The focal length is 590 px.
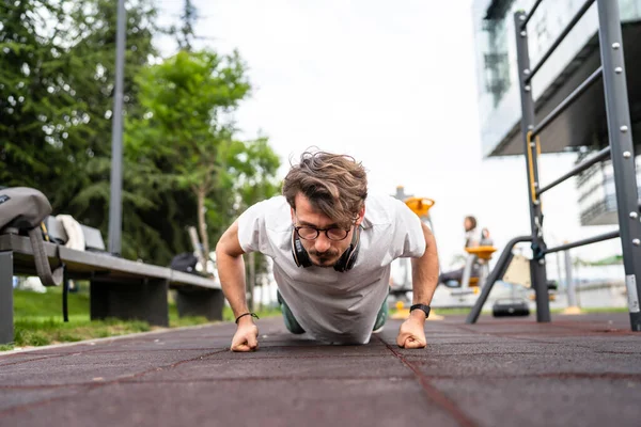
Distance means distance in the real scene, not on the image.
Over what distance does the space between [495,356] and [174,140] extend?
13024 millimetres

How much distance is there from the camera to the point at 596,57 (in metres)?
12.5

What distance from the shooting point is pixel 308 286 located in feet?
8.03

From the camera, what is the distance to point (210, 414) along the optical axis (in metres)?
1.01

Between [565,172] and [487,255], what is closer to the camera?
[565,172]

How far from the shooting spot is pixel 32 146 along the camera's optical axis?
13.1 meters

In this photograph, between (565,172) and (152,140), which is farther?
(152,140)

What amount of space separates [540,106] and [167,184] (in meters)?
10.6

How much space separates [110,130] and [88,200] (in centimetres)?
253

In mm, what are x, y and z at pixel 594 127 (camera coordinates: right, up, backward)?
(7026, 2205, -15195)

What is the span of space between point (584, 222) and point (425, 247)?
51.4 ft

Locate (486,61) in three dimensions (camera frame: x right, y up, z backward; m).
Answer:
(5.22, 4.78, -18.61)

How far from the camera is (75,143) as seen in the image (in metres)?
13.9

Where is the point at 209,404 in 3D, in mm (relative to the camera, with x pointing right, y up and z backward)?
(-206, -356, -1106)

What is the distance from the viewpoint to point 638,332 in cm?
304

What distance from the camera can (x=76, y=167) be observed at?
15.1 m

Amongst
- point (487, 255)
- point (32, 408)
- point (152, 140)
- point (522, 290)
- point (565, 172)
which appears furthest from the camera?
point (152, 140)

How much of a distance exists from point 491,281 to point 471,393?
3.84 meters

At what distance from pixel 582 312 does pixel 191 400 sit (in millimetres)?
10020

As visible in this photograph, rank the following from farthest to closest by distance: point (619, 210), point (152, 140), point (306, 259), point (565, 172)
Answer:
1. point (152, 140)
2. point (565, 172)
3. point (619, 210)
4. point (306, 259)

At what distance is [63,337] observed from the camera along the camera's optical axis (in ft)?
11.9

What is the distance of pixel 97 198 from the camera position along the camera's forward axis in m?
16.6

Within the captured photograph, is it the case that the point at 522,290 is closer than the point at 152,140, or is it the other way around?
the point at 522,290
